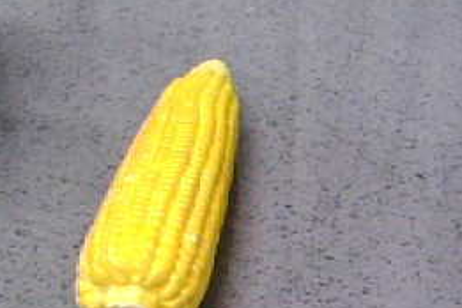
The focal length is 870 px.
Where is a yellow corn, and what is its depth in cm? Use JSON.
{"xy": [147, 257], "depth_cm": 32.2}
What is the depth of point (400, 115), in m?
0.484
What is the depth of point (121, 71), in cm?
50.5
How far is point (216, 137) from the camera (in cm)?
39.5
